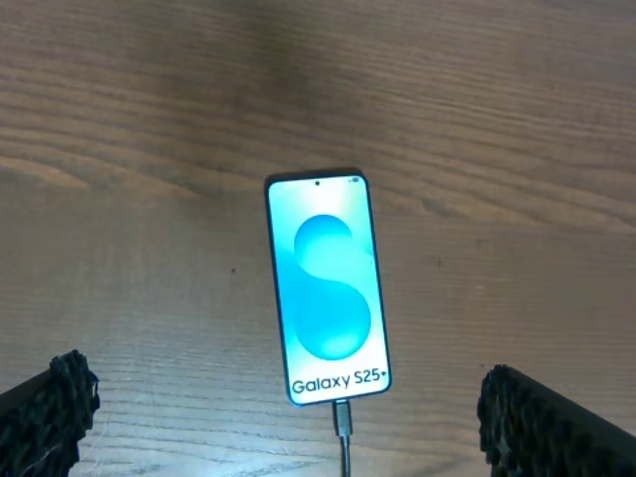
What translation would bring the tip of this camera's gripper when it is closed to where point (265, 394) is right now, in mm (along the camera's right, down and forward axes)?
(-29, 74, 202)

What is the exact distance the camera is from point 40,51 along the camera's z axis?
27.8 cm

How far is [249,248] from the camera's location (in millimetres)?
302

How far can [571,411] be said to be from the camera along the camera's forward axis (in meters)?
0.076

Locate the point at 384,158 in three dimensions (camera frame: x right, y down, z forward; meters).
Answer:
(0.050, -0.061, 0.332)

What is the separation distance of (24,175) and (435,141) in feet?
0.972

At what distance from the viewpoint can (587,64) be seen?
384 millimetres

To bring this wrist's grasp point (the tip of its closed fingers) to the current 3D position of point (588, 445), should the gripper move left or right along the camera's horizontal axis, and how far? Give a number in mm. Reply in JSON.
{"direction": "right", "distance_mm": 50}

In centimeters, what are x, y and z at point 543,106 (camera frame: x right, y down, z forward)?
(18.7, -10.9, 36.9)

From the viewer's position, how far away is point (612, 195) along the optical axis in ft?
1.241

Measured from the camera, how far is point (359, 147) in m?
0.328

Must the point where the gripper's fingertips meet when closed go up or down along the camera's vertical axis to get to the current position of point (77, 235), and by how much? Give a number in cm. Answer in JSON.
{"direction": "up", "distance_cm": 3.6}

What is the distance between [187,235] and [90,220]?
0.064 metres

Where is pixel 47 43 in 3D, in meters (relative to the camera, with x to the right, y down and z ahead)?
(-0.185, -0.134, 0.279)

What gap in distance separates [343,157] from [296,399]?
0.581 feet

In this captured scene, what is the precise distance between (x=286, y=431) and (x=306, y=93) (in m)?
0.244

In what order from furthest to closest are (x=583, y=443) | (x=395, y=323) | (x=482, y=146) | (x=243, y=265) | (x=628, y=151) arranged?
(x=628, y=151), (x=482, y=146), (x=395, y=323), (x=243, y=265), (x=583, y=443)

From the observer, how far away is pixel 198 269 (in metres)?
0.292

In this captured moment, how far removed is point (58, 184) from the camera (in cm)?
27.4

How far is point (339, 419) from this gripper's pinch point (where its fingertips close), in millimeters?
229

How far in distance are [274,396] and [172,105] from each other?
0.711ft

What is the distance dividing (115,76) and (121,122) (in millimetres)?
33

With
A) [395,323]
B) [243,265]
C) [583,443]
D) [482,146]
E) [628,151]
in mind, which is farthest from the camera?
[628,151]

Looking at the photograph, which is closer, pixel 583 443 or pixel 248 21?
pixel 583 443

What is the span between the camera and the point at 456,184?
0.344 m

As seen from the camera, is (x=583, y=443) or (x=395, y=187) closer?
(x=583, y=443)

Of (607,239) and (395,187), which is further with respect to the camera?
(607,239)
